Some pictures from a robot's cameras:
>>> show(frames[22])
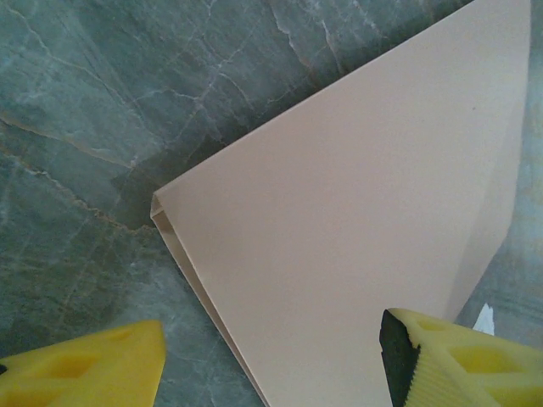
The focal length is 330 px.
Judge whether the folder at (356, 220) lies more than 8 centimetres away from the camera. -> yes
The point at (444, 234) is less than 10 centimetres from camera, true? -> no
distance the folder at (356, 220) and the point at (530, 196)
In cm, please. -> 35.4
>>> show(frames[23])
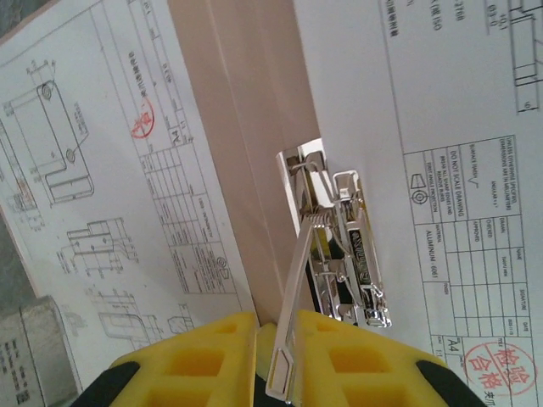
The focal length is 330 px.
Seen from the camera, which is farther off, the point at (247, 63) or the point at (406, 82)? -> point at (247, 63)
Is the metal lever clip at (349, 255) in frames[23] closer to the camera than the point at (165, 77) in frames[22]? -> no
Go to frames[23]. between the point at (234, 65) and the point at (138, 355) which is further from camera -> point at (234, 65)
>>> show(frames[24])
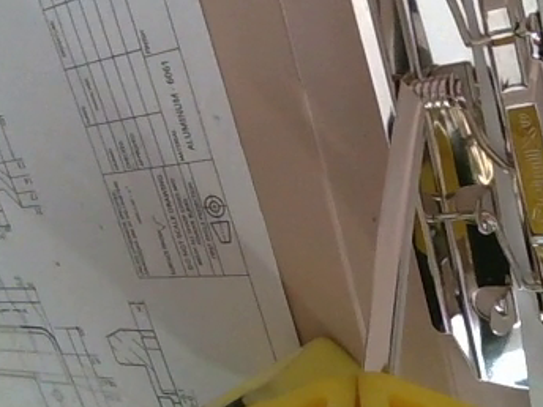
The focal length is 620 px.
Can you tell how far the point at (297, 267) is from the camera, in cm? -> 14.9
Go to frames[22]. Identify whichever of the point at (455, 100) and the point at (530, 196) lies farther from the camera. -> point at (530, 196)
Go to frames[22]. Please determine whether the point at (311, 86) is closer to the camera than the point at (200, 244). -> no
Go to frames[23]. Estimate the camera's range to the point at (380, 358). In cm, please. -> 6.7
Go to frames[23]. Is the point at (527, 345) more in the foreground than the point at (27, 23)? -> yes
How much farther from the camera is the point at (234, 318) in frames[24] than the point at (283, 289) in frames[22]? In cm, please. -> 2.2
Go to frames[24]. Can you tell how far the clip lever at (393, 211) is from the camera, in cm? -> 11.3
